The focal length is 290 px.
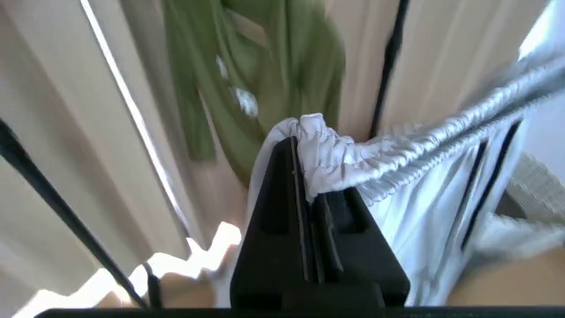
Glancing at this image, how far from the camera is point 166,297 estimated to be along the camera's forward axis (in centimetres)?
103.0

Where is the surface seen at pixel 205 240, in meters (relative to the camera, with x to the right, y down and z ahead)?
(-0.276, 0.299, 1.068)

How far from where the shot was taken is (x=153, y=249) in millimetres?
1009

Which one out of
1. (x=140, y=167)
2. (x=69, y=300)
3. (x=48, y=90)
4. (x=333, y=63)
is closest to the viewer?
(x=333, y=63)

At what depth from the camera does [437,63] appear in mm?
998

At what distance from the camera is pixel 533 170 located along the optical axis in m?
0.898

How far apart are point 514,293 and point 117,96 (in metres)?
1.440

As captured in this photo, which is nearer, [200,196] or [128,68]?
[128,68]

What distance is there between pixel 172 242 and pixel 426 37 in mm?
1103

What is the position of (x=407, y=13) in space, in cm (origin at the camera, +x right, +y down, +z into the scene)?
(36.8, -42.3, 82.1)

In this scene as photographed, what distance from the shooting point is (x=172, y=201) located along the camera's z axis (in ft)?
2.950

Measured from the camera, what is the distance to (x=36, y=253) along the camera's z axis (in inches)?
32.32

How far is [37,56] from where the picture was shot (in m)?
0.531

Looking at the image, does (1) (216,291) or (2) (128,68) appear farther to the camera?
(1) (216,291)

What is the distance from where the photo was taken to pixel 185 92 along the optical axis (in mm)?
701

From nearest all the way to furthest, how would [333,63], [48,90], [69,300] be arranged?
1. [333,63]
2. [48,90]
3. [69,300]

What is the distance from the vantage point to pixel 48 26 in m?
0.515

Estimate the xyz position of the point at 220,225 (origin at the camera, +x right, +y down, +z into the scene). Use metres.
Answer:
(-0.221, 0.244, 1.070)

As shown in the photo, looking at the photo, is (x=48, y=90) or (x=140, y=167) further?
(x=140, y=167)

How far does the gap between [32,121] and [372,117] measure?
94.9 cm

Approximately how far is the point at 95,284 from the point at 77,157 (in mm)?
578

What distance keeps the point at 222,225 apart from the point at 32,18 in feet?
2.604

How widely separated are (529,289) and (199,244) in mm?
1241
